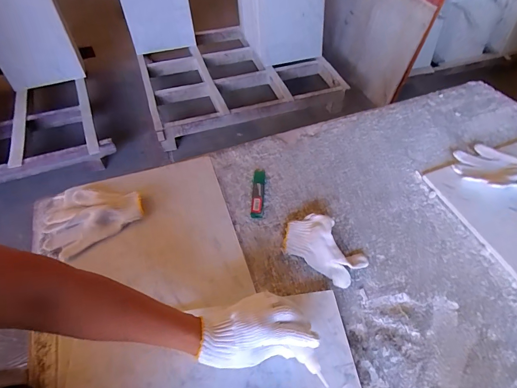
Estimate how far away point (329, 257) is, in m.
0.538
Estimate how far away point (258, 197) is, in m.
0.652
